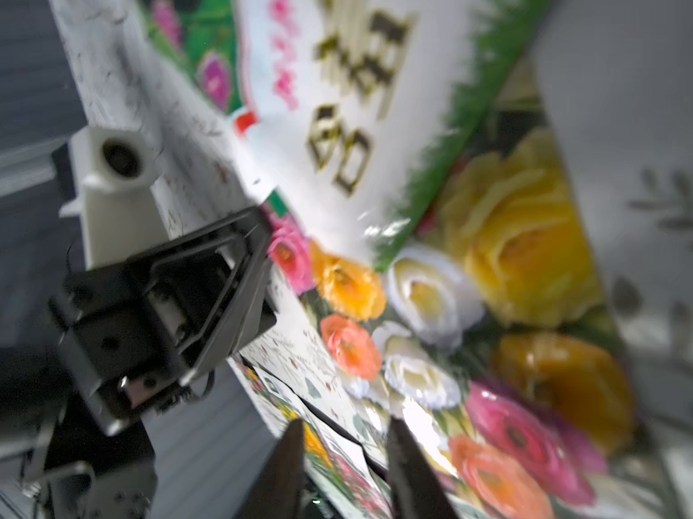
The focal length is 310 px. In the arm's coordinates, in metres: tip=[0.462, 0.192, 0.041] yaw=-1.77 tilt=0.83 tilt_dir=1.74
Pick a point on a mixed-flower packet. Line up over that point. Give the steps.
Mixed-flower packet: pixel (473, 343)
Spot straight below the gripper: (411, 370)
Error right in the picture ≈ 0.015 m
Error up in the picture ≈ 0.033 m
Picture right, in the arm's axes = (cos(yaw), sin(yaw)) = (cos(-1.77), sin(-1.77)) = (-0.198, -0.980)
Picture up, in the arm's axes = (-sin(yaw), cos(yaw)) = (0.980, -0.198)
Move = error right · picture right + error up · picture up = 0.015 · (-0.198, -0.980) + 0.033 · (0.980, -0.198) = (0.029, -0.021) m
New position = tip + move = (0.462, 0.192) + (0.029, -0.021) = (0.491, 0.171) m
Distance to move = √(0.029² + (-0.021)²) = 0.036 m
Lined up to begin with (within 0.02 m)? 0.036 ≥ 0.02, so no
